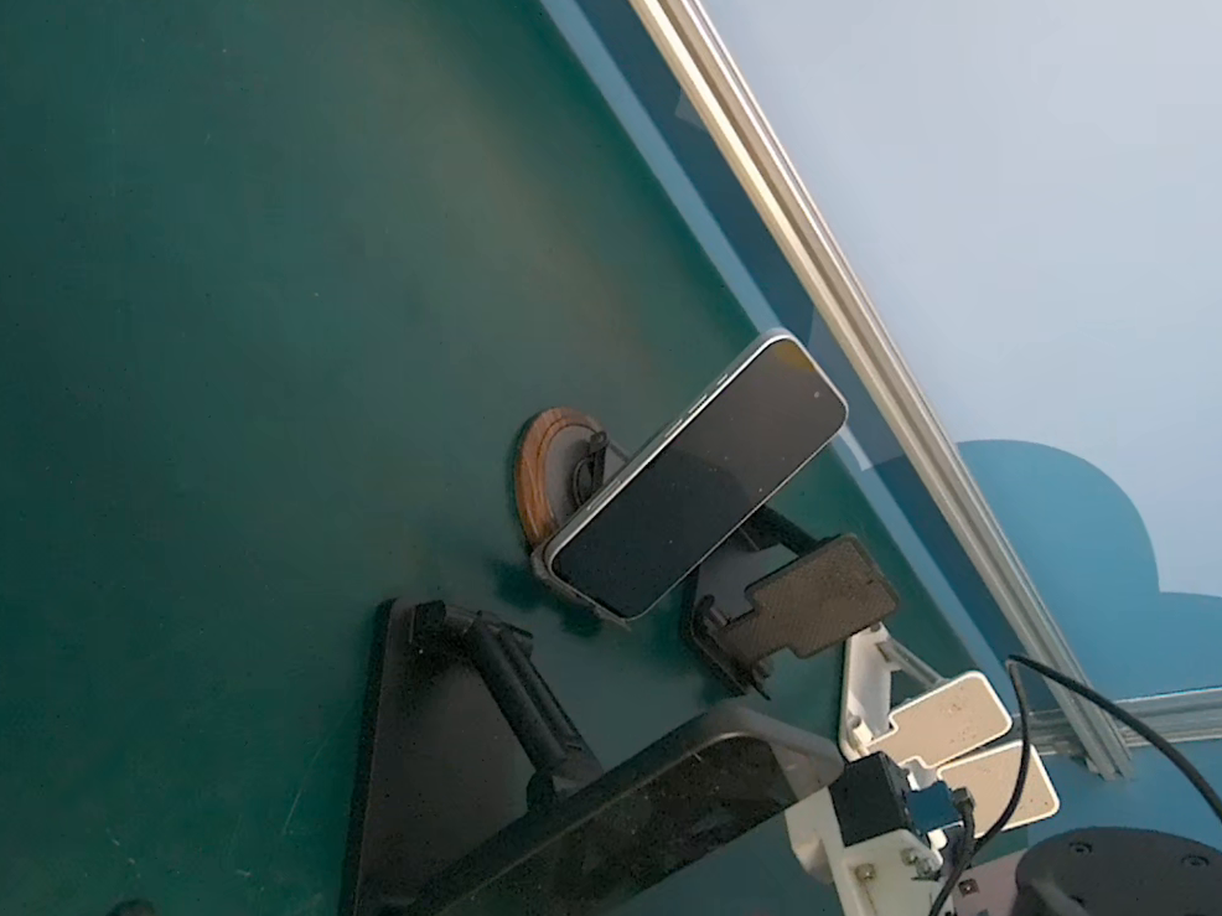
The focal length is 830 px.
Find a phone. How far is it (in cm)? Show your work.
Position in the image: (630, 544)
Endpoints: (574, 598), (819, 367)
Size in the image = √((819 − 574)² + (598 − 367)²) = 337 px
Real size ≈ 14.6 cm
Distance = focal length × real size / size in the image = 830 × 14.6 / 337 = 36.0 cm
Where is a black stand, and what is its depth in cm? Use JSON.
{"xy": [497, 844], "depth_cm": 23.5}
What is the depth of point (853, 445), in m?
0.687
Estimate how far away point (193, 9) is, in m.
0.319
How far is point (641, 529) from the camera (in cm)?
37.2
